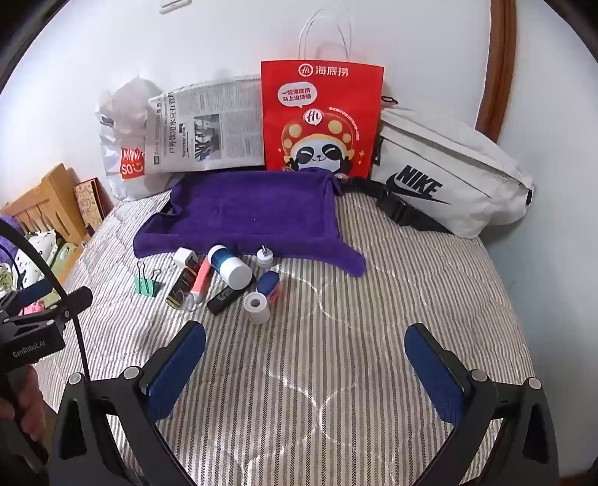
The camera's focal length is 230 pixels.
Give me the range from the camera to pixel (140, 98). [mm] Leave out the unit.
369
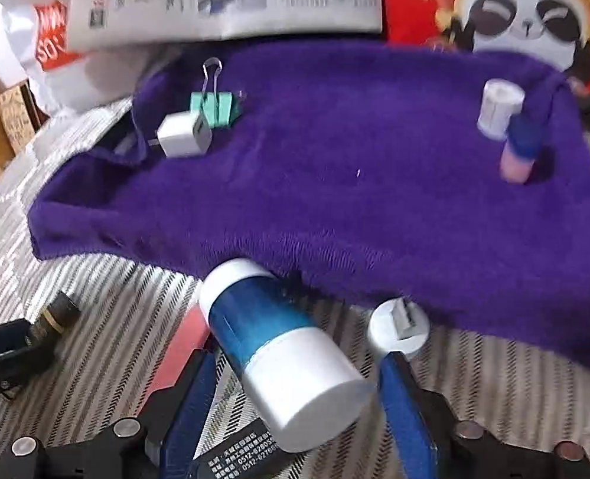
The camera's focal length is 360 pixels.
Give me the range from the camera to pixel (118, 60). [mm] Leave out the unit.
319
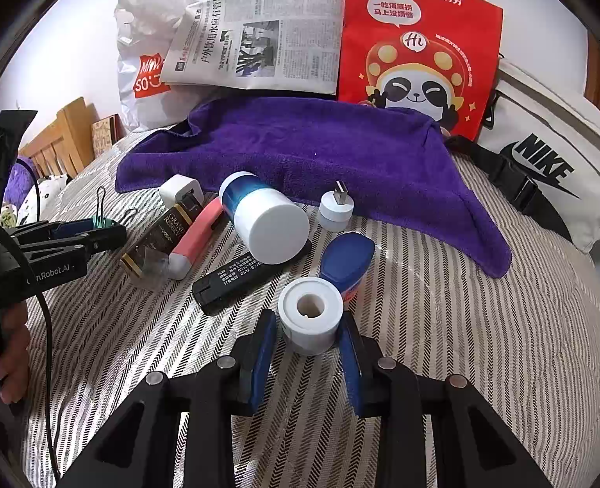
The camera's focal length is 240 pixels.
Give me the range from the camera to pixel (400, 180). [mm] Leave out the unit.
155
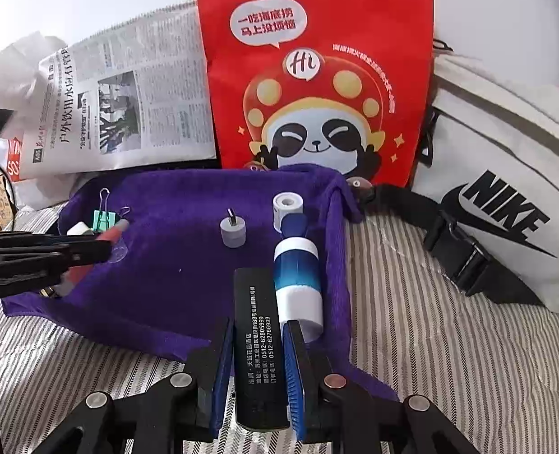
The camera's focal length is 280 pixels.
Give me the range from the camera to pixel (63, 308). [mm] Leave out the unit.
168
